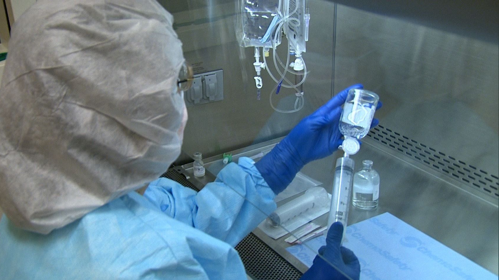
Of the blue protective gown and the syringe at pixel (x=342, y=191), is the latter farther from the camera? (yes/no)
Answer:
Yes.
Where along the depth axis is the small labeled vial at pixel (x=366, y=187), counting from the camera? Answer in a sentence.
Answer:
Measured from the camera, the small labeled vial at pixel (x=366, y=187) is 101.4 centimetres away.
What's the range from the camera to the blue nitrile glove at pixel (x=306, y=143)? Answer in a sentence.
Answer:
From where the picture was taken, the blue nitrile glove at pixel (x=306, y=143) is about 107.7 centimetres away.
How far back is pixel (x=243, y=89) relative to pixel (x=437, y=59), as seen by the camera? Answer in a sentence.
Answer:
The depth gap between pixel (x=437, y=59) and the farther pixel (x=243, y=89) is 18.2 centimetres.
